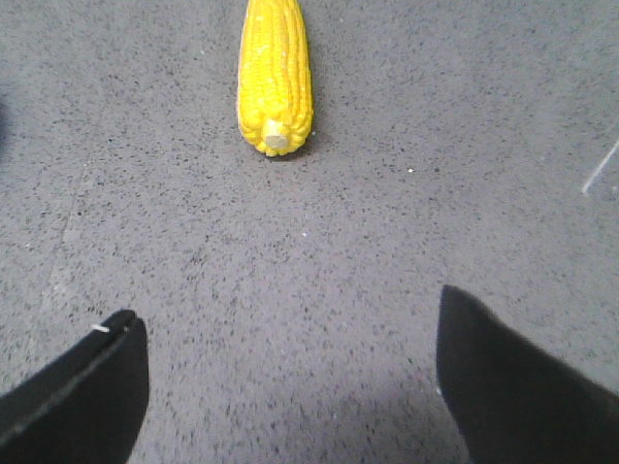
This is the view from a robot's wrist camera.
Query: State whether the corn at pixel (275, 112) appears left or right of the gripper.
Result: For the corn at pixel (275, 112), it's left.
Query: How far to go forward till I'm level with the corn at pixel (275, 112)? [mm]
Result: Around 214mm forward.
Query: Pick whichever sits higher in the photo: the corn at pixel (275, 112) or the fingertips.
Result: The corn at pixel (275, 112) is higher in the photo.
